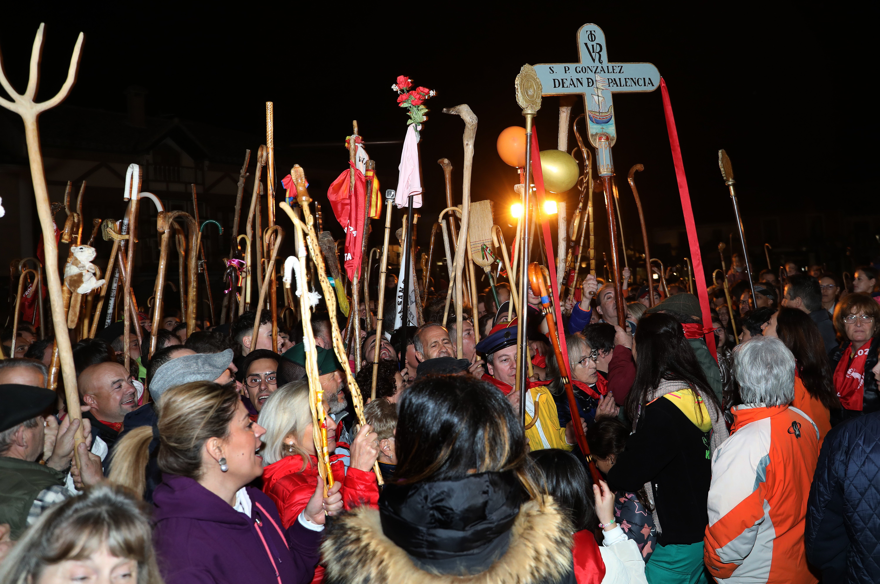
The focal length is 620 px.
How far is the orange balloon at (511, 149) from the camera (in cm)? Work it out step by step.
Edges: (513, 126), (513, 166)
Physical size: about 32.1 cm
Size in pixels = 166 - 126 = 40 px
Distance = focal length * physical size / size in pixels = 620 * 32.1 / 40 = 497.6 cm
